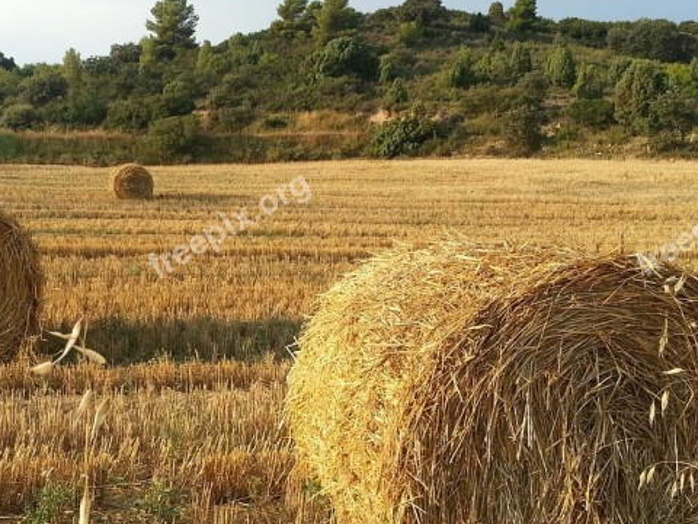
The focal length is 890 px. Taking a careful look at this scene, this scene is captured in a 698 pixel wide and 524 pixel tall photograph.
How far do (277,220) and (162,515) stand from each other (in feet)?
44.8

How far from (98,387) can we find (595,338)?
4094mm

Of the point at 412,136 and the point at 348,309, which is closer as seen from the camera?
the point at 348,309

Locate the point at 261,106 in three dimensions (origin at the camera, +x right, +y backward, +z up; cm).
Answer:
(-572, -5772, 1004)

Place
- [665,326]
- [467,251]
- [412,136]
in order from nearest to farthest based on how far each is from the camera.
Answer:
1. [665,326]
2. [467,251]
3. [412,136]

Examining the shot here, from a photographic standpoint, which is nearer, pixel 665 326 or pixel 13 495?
pixel 665 326

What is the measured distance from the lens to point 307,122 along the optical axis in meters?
53.5

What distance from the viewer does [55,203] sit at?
20.3 meters

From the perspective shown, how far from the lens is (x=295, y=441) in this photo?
15.9ft

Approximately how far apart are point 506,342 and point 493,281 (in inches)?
12.4

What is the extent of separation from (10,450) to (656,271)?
3621 mm

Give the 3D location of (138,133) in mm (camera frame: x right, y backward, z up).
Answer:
(-11577, -48452, 7106)

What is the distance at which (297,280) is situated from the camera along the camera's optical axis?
37.2 ft

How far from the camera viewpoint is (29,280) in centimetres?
795

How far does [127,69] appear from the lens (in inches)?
2776

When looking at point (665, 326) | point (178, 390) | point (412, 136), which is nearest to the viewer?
point (665, 326)

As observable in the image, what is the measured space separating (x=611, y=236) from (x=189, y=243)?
26.8ft

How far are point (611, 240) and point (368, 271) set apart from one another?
479 inches

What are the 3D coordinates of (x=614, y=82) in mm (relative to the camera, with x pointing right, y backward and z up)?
(17043, -59926, 11604)

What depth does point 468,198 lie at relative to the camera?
25.1 meters

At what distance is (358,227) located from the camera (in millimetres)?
17050

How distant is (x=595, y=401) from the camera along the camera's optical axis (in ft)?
12.3

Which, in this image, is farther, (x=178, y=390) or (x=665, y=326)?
(x=178, y=390)
